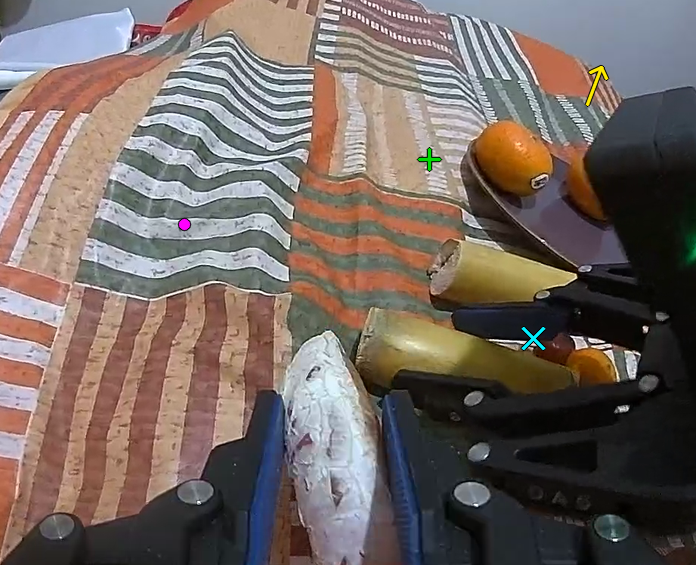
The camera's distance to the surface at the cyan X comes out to 20 centimetres.
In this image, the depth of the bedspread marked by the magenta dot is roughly 24 centimetres.
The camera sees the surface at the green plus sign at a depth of 35 centimetres.
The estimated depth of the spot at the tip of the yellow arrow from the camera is 138 centimetres.
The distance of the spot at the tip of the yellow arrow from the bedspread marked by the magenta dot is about 170 centimetres.
